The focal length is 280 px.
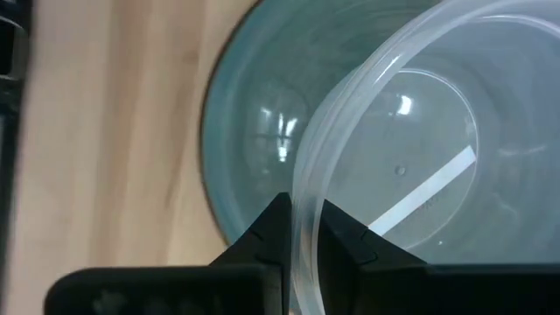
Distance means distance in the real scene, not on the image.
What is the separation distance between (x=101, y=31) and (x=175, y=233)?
170 mm

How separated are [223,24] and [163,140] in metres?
0.100

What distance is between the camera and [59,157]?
0.751 ft

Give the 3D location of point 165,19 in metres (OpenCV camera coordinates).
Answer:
(-0.086, -0.106, 0.216)

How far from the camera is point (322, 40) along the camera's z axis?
201 mm

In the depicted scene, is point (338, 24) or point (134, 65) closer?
point (338, 24)

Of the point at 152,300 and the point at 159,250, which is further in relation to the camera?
the point at 159,250

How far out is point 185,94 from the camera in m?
0.218

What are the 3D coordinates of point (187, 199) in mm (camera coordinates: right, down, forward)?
(-71, 32, 222)

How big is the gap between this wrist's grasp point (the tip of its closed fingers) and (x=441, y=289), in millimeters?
73

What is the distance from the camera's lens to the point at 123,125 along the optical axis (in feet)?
0.732

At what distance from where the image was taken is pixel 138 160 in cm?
22.4

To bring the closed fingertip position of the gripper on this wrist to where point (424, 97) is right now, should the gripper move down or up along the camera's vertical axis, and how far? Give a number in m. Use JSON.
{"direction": "up", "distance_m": 0.051}

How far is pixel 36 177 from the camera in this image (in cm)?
23.2

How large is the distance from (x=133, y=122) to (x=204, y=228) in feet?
0.331

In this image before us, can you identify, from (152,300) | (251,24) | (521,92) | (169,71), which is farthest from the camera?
(169,71)

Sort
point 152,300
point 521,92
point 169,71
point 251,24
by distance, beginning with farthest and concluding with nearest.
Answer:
point 169,71 → point 251,24 → point 521,92 → point 152,300

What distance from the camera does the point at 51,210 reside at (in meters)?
0.232

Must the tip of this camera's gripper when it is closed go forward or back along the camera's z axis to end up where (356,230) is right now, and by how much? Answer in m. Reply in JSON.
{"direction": "back", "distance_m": 0.035}

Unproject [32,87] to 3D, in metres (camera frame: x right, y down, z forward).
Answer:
(-0.199, -0.057, 0.227)

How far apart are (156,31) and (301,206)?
7.63 inches

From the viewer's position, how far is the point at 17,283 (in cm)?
23.8

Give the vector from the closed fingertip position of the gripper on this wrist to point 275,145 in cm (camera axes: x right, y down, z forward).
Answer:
(-1.3, -2.7, 9.8)

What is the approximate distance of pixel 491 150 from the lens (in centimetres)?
16.8

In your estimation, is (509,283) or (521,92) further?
(521,92)

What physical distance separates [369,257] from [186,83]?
19.7 cm

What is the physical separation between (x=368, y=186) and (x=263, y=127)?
84mm
